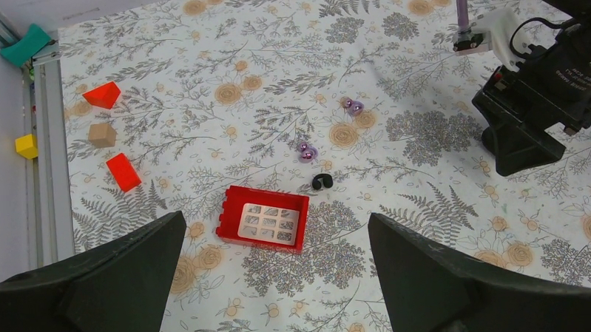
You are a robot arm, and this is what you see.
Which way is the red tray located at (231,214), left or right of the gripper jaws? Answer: For the red tray located at (231,214), it's left.
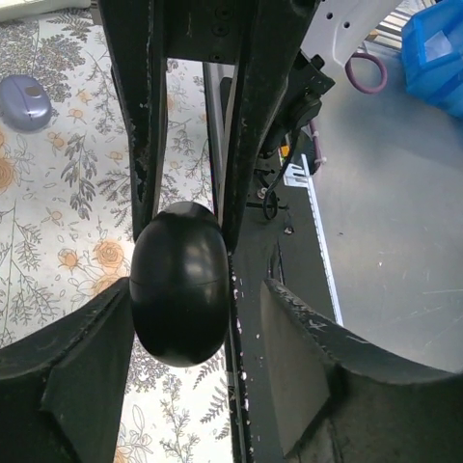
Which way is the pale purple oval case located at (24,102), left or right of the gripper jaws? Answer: For the pale purple oval case located at (24,102), it's left.
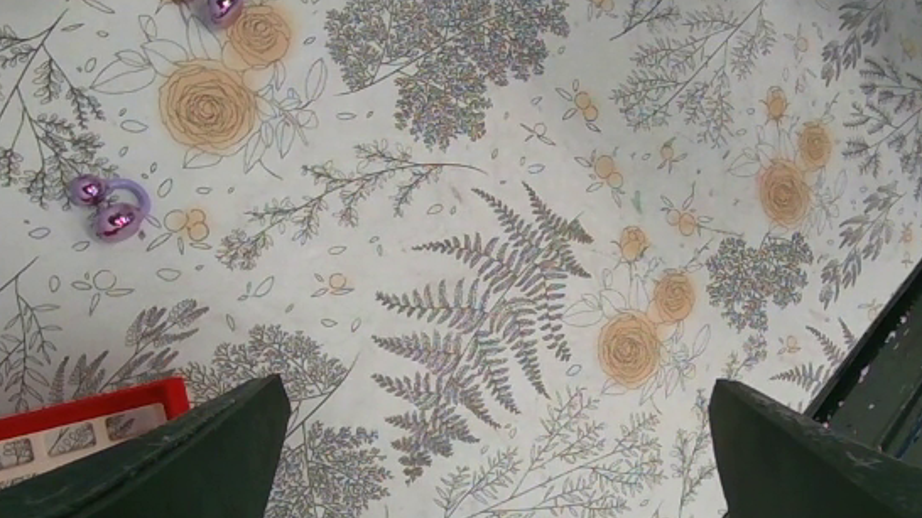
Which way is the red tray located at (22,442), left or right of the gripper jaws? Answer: For the red tray located at (22,442), it's left.
